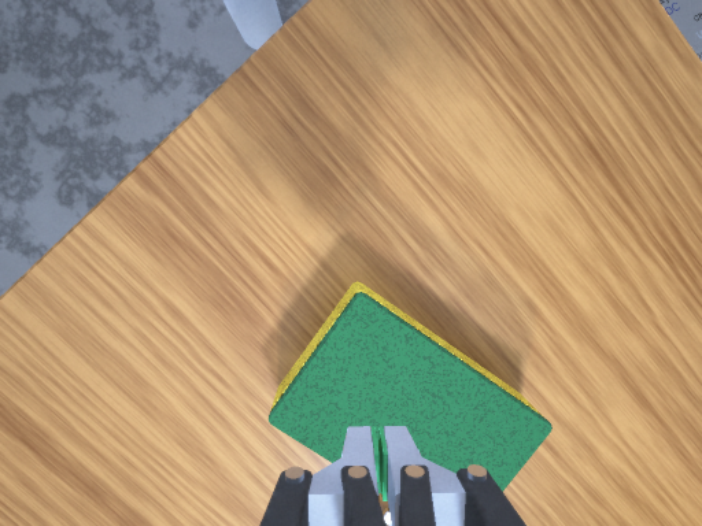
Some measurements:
Measured from the camera, the sponge at (403,389) is 18.1 cm away.
From the lens, the surface at (191,467) is about 21.7 cm away.
The surface at (405,199) lies at roughly 20.2 cm from the camera.
Out of the surface at (51,158) and the surface at (532,95), closest to the camera is the surface at (532,95).
Looking through the camera, the surface at (355,255) is about 20.5 cm away.
From the lens, the surface at (210,348) is about 20.8 cm away.
The surface at (635,225) sits 20.9 cm from the camera.
